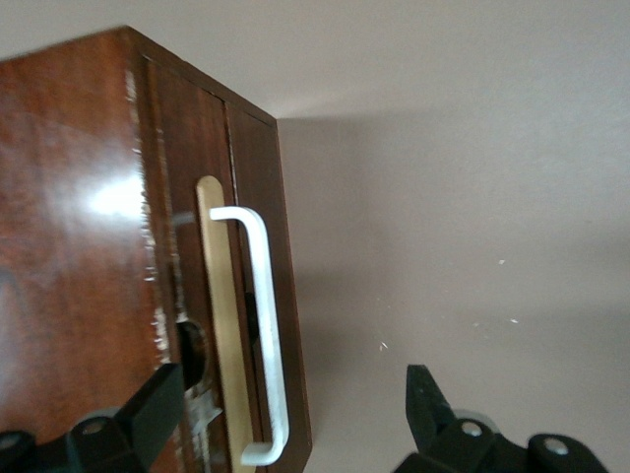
The handle at pixel [264, 326]: offset from the fingertips, in the hand frame in centimetres?
About 2.3 centimetres to the left, 0.2 centimetres up and 7.5 centimetres forward.

